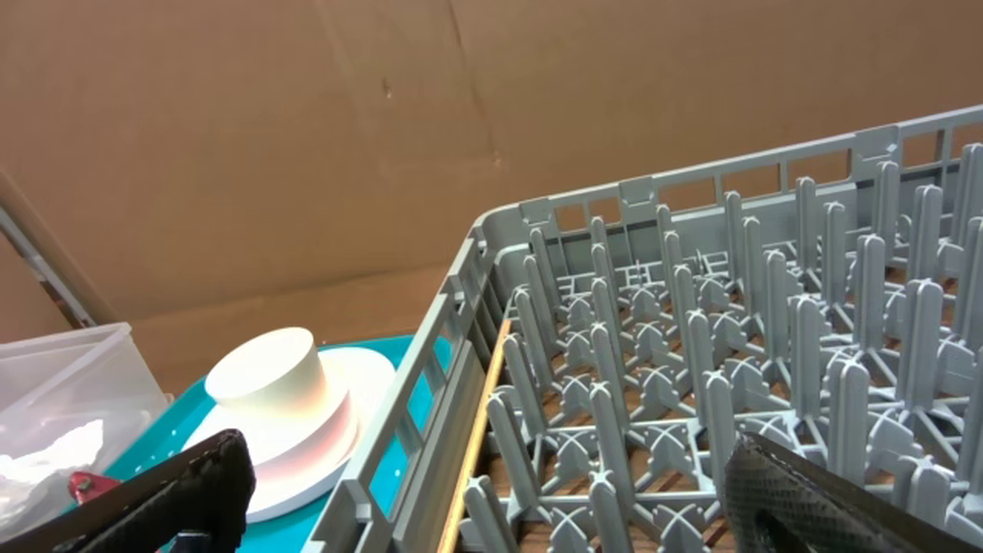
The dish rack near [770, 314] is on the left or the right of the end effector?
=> right
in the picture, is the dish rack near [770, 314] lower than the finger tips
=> no
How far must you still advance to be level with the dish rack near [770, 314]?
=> 8.3 inches
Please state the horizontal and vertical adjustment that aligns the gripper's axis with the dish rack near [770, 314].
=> right by 7.2 inches / down by 3.4 inches
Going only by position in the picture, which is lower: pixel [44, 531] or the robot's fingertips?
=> pixel [44, 531]
